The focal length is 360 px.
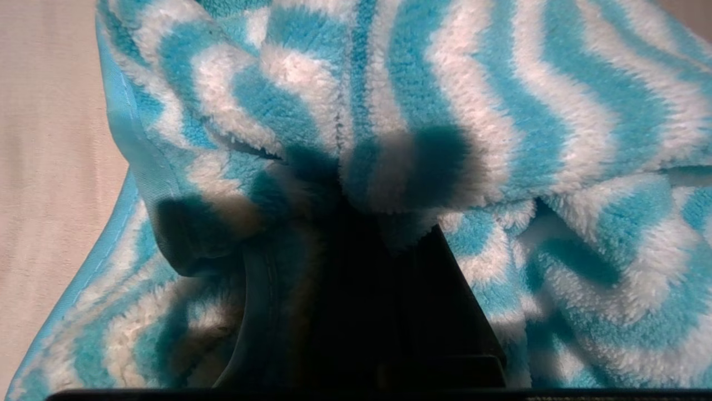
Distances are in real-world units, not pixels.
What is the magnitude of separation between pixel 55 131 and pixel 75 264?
0.044 metres

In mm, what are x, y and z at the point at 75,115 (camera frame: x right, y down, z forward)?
(-93, -29, 117)

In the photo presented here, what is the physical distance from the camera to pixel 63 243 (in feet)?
0.375

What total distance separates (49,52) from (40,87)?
0.012m

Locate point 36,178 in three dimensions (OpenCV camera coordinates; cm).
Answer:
(-10.3, -0.8, 11.4)

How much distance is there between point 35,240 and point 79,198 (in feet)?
0.059

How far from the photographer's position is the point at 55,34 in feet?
0.388

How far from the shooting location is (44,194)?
0.375 feet

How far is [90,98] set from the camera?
119mm

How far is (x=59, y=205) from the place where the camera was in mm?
115

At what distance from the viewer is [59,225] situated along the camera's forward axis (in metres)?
0.114

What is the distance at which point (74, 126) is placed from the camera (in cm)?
11.7

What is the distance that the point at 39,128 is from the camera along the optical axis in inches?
4.54

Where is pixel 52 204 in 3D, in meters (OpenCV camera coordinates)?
(-0.098, 0.001, 0.114)

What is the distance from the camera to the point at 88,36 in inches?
4.72
